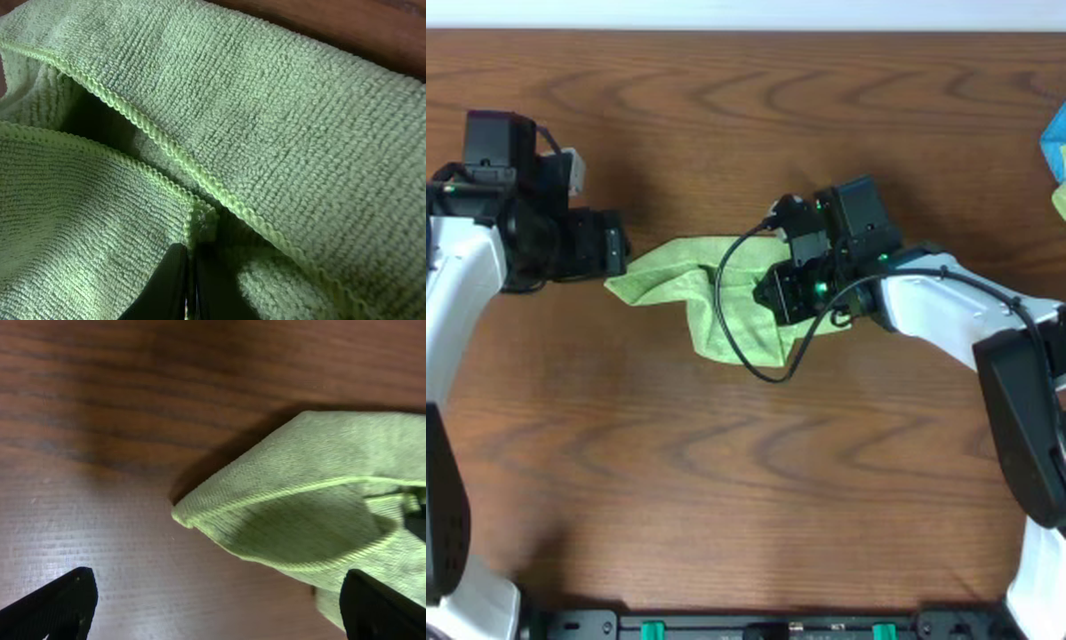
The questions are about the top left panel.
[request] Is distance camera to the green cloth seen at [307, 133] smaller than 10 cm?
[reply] yep
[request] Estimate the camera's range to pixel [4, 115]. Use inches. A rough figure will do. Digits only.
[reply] 3
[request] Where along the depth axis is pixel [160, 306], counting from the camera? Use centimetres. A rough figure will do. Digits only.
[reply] 6
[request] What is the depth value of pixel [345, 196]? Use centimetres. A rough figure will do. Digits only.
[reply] 6
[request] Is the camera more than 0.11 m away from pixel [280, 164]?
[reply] nope
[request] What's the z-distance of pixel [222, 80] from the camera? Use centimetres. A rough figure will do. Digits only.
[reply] 8
